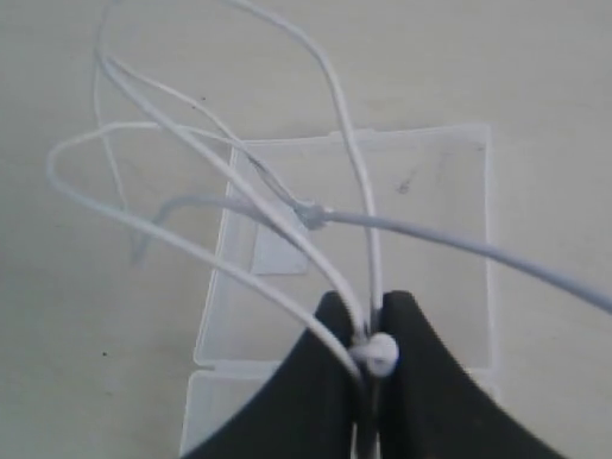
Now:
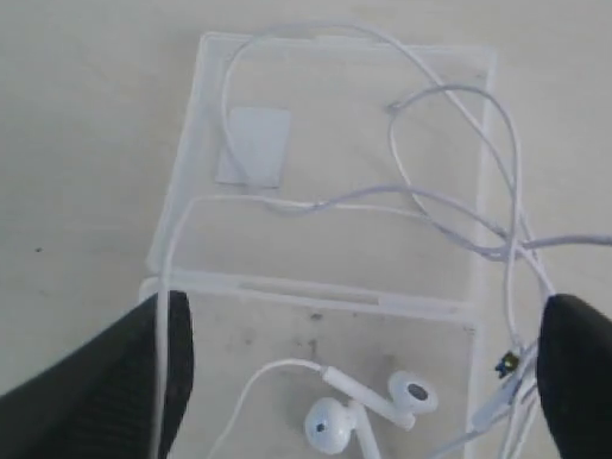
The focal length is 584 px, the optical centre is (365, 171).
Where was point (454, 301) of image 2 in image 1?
[477, 367]
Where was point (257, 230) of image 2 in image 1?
[290, 315]
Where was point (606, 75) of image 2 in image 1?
[599, 133]
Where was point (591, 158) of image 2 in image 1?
[594, 213]
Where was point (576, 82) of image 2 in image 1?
[571, 143]
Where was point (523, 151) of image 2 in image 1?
[528, 214]
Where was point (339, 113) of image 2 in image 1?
[355, 199]
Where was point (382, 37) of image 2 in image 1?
[387, 125]
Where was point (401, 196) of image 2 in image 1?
[417, 270]
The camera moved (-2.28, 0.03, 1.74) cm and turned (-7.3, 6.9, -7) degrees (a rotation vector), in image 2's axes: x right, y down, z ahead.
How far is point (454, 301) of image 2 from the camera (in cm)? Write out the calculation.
Same point in image 1: (477, 367)
Lens distortion: small
Without the rotation = (477, 367) rotated by (7.3, -6.9, 7) degrees = (384, 293)
Parallax in x = 384 - 454 = -70 px
Pixels from centre = 384 - 365 = 19 px
Depth = (focal length * move right - pixels from centre * move ahead) / parallax = (584 * (-2.28) - 19 * 1.74) / (-70) = (-1331.52 - 33.06) / (-70) = -1364.58 / (-70) = 19.5 cm
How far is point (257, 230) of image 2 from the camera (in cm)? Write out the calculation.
Same point in image 1: (290, 315)
Lens distortion: small
Without the rotation = (290, 315) rotated by (7.3, -6.9, 7) degrees = (207, 226)
Parallax in x = 207 - 257 = -50 px
Pixels from centre = 207 - 365 = -158 px
Depth = (focal length * move right - pixels from centre * move ahead) / parallax = (584 * (-2.28) - (-158) * 1.74) / (-50) = (-1331.52 - (-274.92)) / (-50) = -1056.6 / (-50) = 21.1 cm
